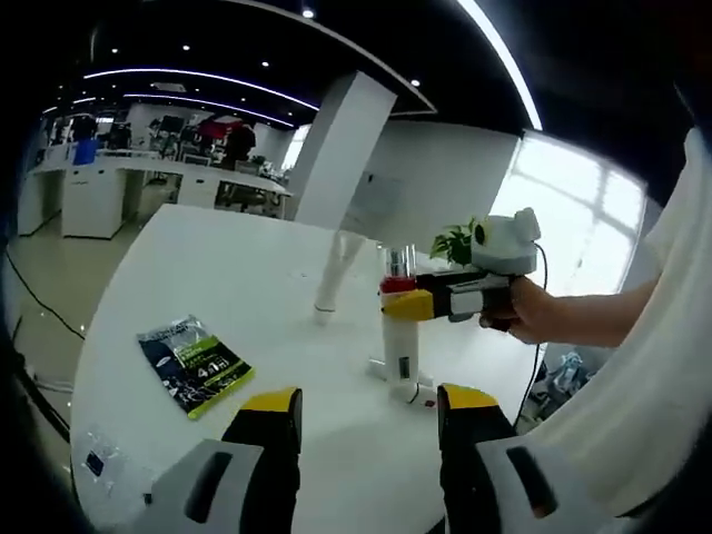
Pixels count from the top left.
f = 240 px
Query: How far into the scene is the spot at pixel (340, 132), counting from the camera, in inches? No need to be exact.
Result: 93in.
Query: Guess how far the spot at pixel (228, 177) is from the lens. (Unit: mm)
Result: 1989mm.
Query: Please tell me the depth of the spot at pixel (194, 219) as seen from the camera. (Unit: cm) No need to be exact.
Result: 65cm.
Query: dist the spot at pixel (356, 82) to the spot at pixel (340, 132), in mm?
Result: 717mm.
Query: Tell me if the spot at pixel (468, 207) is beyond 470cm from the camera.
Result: No.
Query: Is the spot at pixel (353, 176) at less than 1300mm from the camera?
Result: No.
